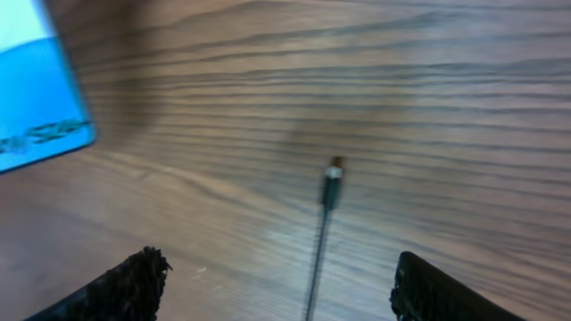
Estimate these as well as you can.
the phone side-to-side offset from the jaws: Left: 0.118 m
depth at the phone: 0.143 m
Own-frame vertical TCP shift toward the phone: Up
